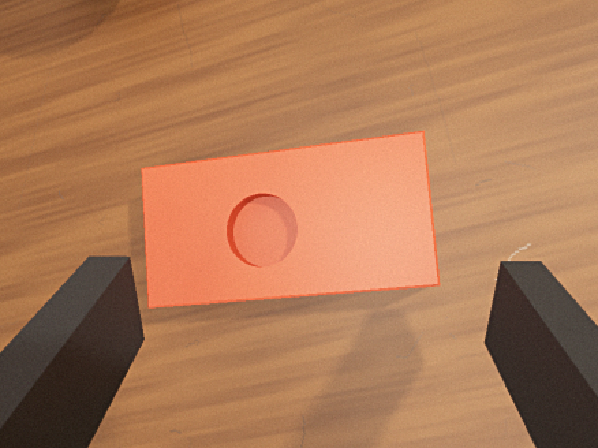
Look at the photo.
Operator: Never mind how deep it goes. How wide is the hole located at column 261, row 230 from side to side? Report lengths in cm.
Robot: 1.7
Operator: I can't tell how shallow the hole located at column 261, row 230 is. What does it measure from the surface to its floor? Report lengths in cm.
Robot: 0.5
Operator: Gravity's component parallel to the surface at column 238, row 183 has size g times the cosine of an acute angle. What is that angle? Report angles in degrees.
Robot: 90
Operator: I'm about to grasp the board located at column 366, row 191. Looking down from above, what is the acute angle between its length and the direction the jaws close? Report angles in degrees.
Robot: 5
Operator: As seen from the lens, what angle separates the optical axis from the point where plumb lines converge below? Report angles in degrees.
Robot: 14
